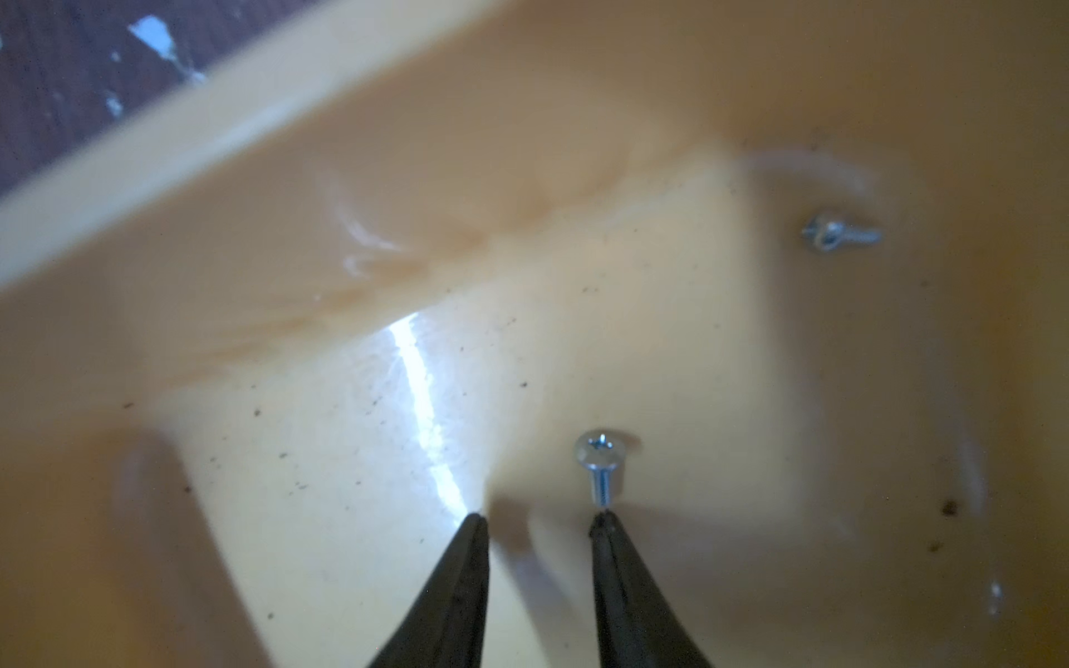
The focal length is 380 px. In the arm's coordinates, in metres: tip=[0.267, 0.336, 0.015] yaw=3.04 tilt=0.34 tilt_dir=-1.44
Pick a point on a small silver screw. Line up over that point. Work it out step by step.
Small silver screw: at (599, 453)
Spot straight below the gripper: (538, 527)
Gap right in the image ~ 0.015 m
Gap up in the image ~ 0.021 m
Image right, in the arm's axes = (cos(yaw), sin(yaw)) = (cos(3.04), sin(3.04)) = (-0.995, 0.101)
Image up, in the arm's axes = (-sin(yaw), cos(yaw)) = (-0.101, -0.995)
Move = gap right * image right + gap up * image up = 0.015 * (-0.995, 0.101) + 0.021 * (-0.101, -0.995) = (-0.017, -0.019) m
New position = tip + move = (0.267, 0.336) + (-0.017, -0.019) = (0.250, 0.317) m
Distance to move = sqrt((-0.017)**2 + (-0.019)**2) = 0.025 m
Already lined up (within 0.02 m)? 0.025 >= 0.02, so no
